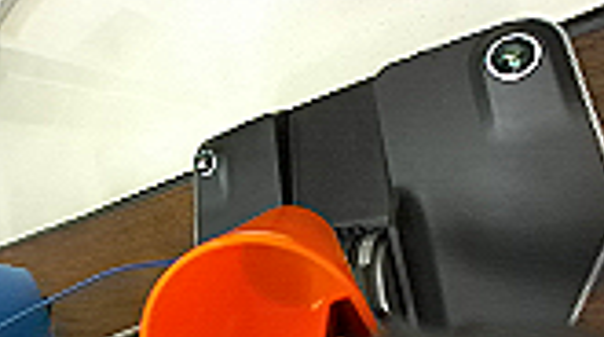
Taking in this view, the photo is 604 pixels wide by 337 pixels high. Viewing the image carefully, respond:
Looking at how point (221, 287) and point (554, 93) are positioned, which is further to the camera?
point (554, 93)

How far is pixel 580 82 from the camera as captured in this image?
35.7 cm

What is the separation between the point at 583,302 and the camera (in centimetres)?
33.2

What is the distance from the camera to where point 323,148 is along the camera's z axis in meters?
0.577

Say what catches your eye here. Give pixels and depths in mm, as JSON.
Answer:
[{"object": "orange bowl", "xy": [254, 287], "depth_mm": 165}]

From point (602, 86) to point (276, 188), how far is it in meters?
0.453

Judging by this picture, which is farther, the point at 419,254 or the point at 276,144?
the point at 276,144

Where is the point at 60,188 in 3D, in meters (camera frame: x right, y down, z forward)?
(-0.982, 0.082, 1.346)

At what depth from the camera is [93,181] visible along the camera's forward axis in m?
1.226

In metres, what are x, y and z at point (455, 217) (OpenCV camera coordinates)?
(0.190, 0.061, 0.407)

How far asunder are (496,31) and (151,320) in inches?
18.29

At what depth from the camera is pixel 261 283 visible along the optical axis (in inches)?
6.54

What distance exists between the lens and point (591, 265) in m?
0.333

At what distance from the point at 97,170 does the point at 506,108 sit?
126.0cm

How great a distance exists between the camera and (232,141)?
2.140 feet

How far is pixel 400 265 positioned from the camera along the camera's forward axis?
0.387m

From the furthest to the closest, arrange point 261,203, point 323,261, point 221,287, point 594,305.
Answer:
point 261,203 > point 594,305 > point 221,287 > point 323,261

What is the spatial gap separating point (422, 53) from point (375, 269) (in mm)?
299
